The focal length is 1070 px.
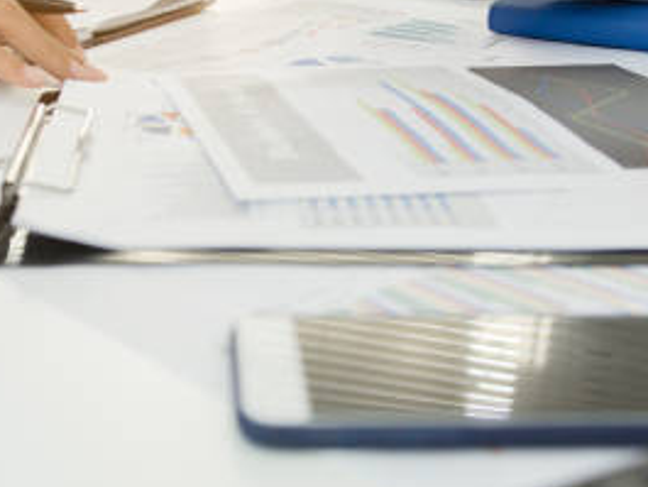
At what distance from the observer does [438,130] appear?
54 cm

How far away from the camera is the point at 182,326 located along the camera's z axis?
37cm

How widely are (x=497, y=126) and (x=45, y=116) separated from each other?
233 mm

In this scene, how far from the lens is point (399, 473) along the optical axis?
301mm

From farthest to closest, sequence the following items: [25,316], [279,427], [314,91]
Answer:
[314,91], [25,316], [279,427]

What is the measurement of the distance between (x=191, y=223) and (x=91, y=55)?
337mm

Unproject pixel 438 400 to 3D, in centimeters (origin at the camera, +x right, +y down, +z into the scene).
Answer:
(3, 4, 32)

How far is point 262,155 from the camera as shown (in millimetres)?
497

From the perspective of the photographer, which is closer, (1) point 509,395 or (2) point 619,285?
(1) point 509,395

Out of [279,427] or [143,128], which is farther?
[143,128]

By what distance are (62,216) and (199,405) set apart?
0.44 feet

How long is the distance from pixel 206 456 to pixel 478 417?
8 cm

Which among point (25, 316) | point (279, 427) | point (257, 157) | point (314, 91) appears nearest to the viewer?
point (279, 427)

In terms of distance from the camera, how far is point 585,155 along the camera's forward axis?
20.4 inches

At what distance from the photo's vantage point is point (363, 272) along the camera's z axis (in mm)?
409

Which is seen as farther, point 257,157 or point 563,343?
point 257,157

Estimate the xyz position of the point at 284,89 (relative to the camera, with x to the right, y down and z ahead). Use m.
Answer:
(-0.02, -0.09, 0.61)

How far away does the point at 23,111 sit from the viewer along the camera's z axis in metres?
0.62

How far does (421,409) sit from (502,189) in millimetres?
184

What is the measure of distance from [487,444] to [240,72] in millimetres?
394

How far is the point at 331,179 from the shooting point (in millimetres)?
471

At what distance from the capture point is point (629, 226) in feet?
1.45

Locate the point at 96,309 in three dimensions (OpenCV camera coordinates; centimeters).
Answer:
(-8, 2, 38)
